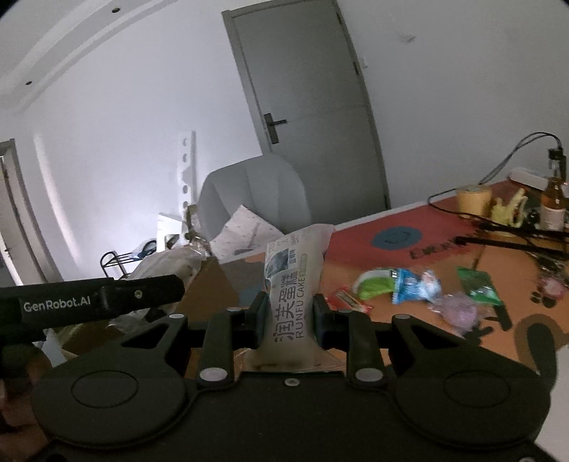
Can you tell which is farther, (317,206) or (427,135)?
(317,206)

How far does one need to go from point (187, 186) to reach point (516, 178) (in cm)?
191.6

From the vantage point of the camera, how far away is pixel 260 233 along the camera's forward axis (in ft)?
3.58

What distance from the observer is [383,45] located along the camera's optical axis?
120.3 centimetres

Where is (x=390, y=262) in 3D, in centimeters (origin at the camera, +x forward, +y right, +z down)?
(40.1, 15.5, 4.4)

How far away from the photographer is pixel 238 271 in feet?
1.70

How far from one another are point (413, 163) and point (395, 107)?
0.36 m

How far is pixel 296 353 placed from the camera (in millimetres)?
103

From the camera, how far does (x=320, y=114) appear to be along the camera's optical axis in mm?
1817

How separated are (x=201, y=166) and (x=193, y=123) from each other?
0.34 metres

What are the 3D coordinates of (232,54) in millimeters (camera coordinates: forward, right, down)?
(1612, -445, -1333)

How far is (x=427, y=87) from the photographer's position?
1.00m

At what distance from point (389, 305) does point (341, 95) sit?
73.24 inches

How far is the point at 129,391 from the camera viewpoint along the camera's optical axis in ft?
0.14

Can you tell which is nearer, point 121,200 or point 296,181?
point 296,181

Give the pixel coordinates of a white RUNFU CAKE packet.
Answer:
(293, 284)

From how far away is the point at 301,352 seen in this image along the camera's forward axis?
103mm

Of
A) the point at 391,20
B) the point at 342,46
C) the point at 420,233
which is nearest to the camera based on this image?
the point at 420,233
